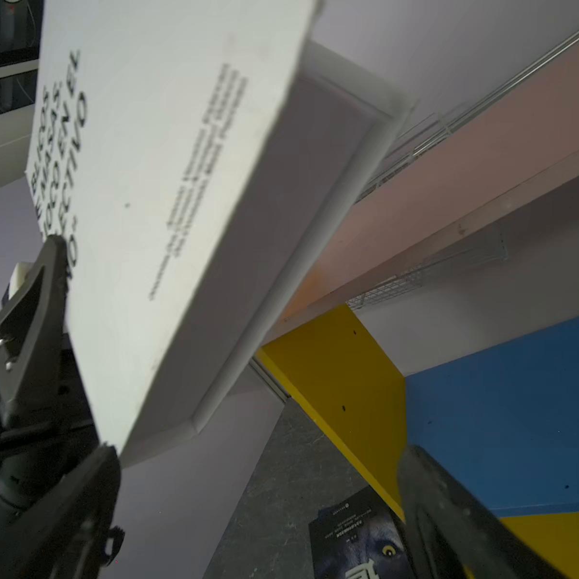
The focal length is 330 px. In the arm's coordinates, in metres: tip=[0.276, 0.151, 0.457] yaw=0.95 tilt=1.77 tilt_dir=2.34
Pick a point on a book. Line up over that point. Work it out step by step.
Book: at (212, 135)
Going straight down, the gripper lands at: (253, 465)
Error right in the image ≈ 0.048 m, ignoring height (the point only appears left of the landing spot because of the viewpoint)
Error up in the image ≈ -0.009 m, ignoring height (the point only appears above the landing spot because of the viewpoint)
Image right, in the arm's axes = (cos(yaw), sin(yaw)) = (cos(0.95), sin(0.95)) = (0.582, 0.813)
Image up, in the arm's axes = (-sin(yaw), cos(yaw)) = (-0.813, 0.582)
Move = error right × image right + error up × image up = 0.048 × (0.582, 0.813) + (-0.009) × (-0.813, 0.582) = (0.035, 0.034) m
Goal = tip + move = (0.276, 0.151) + (0.035, 0.034) = (0.311, 0.185) m
Length of the move = √(0.035² + 0.034²) = 0.049 m
Already lined up (within 0.02 m)? 0.049 ≥ 0.02, so no
